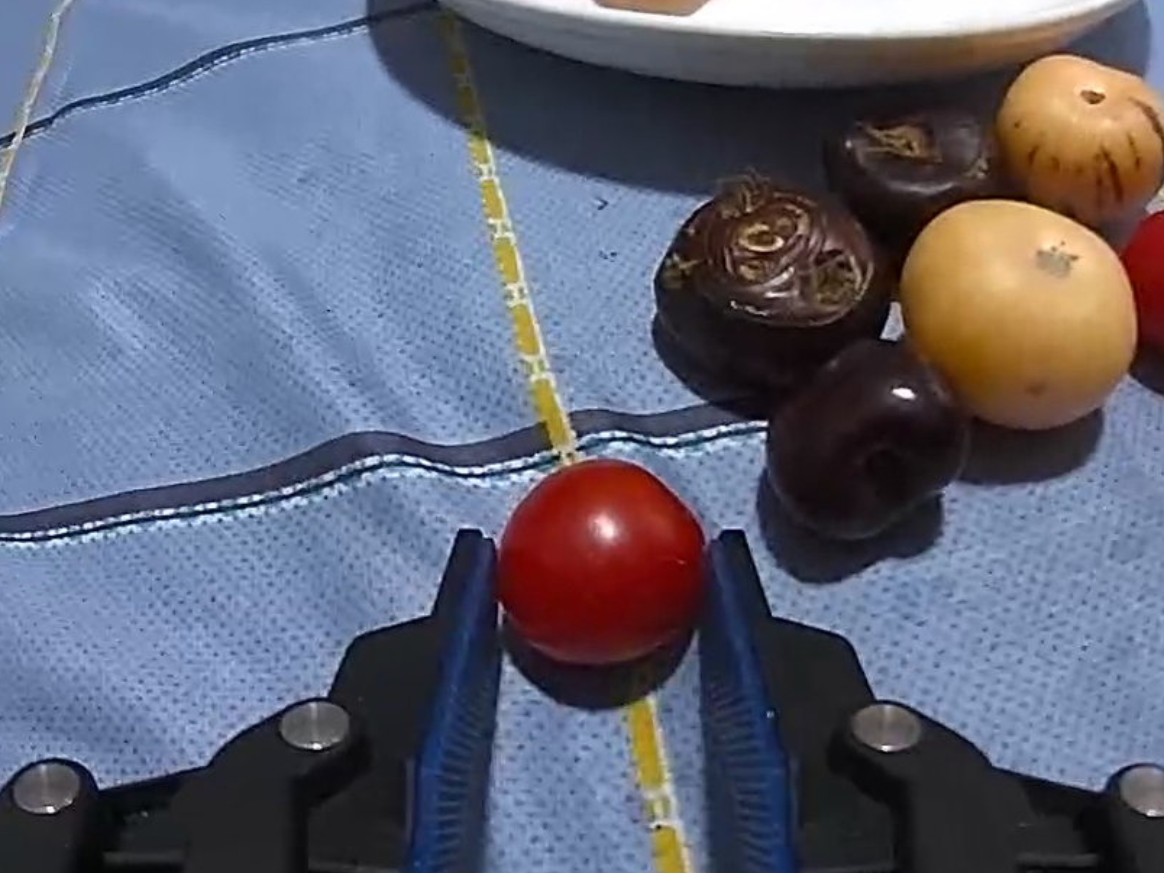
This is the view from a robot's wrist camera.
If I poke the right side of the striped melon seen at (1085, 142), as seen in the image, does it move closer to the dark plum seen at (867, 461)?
yes
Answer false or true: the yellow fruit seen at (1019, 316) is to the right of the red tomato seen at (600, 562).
true
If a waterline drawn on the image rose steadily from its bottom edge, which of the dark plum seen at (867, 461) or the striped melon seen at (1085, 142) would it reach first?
the dark plum
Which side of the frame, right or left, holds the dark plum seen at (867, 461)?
right
